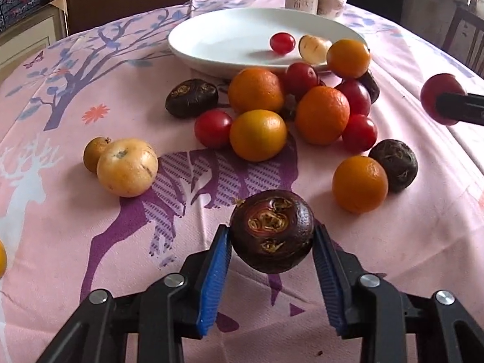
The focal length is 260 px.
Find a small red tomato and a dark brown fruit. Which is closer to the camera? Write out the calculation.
Small red tomato: at (212, 124), depth: about 17.9 cm
Dark brown fruit: at (273, 222), depth: about 10.8 cm
Depths: 10.8 < 17.9
Closer to the camera: dark brown fruit
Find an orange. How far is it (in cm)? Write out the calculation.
Location: (322, 115)
Edge pixels: (317, 144), (327, 87)
Size in pixels = sqrt((327 - 317)^2 + (144 - 87)^2) = 58 px
Actual size: about 4.3 cm
Depth = focal length * actual size / size in pixels = 260 * 4.3 / 58 = 19.3 cm
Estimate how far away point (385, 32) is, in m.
0.416
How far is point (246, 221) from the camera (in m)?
0.109
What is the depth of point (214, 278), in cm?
8.3
